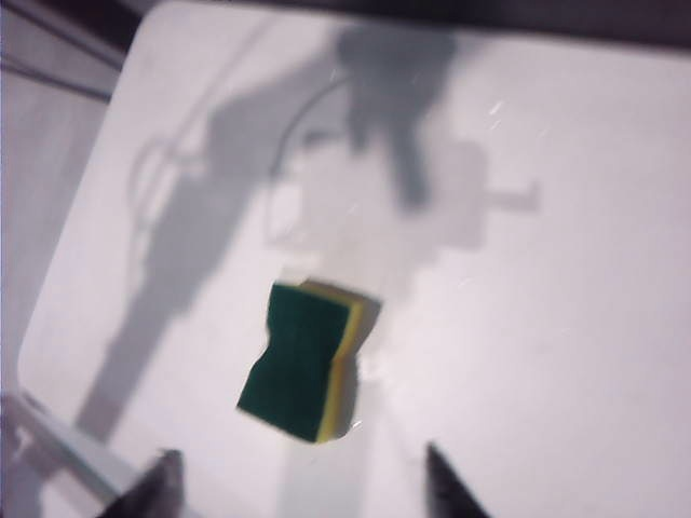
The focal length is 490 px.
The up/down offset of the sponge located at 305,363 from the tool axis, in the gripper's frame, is 17 cm down.
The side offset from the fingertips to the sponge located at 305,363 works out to 3 cm to the left.
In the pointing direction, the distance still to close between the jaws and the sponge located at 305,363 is 20 cm.
